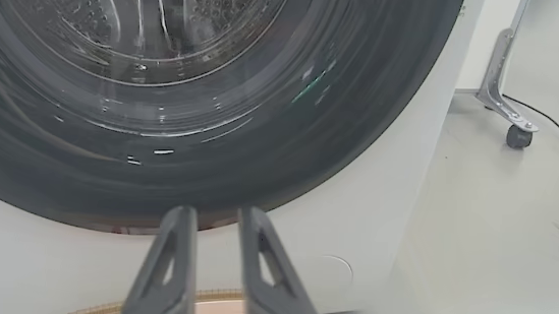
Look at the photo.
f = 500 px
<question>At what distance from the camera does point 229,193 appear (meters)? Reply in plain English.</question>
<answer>Point 229,193 is at a depth of 0.435 meters.</answer>
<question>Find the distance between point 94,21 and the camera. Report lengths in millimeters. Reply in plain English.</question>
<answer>Relative to the camera, point 94,21 sits at a depth of 404 millimeters.</answer>
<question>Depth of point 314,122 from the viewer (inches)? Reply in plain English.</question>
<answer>The camera is separated from point 314,122 by 16.8 inches.</answer>
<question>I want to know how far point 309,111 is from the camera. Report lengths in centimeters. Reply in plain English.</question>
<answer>Point 309,111 sits 42.5 centimeters from the camera.</answer>
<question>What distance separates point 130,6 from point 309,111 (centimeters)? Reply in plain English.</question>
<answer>Measured in 3D, the distance from point 130,6 to point 309,111 is 17.4 centimeters.</answer>
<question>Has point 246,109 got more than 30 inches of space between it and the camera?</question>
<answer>no</answer>
